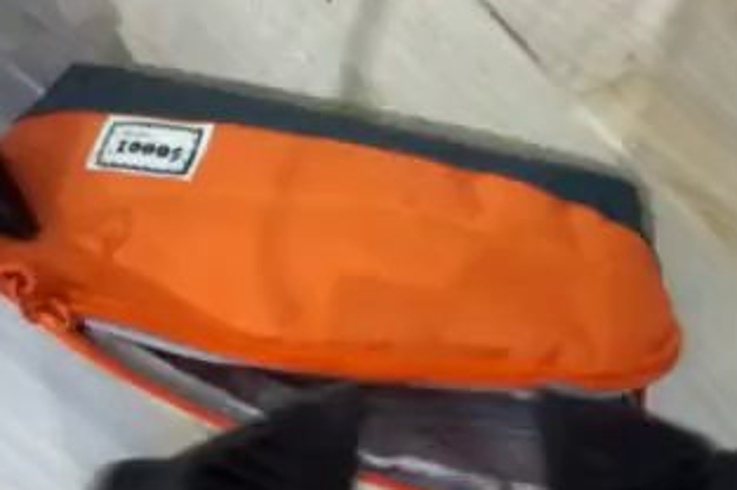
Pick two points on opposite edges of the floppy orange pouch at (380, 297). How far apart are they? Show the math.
Physical size ≈ 19.6 cm
Endpoints: (26, 200), (659, 374)
Size in the image = √((659 − 26)² + (374 − 200)²) = 656 px
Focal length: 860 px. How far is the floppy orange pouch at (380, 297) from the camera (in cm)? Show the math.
Distance from the camera = focal length × physical size ÷ size in the image = 860 × 19.6 ÷ 656 = 25.7 cm
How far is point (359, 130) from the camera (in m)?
0.276
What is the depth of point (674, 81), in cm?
27.0
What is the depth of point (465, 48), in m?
0.278
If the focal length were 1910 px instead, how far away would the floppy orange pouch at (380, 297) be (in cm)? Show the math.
Distance from the camera = focal length × physical size ÷ size in the image = 1910 × 19.6 ÷ 656 = 57.1 cm
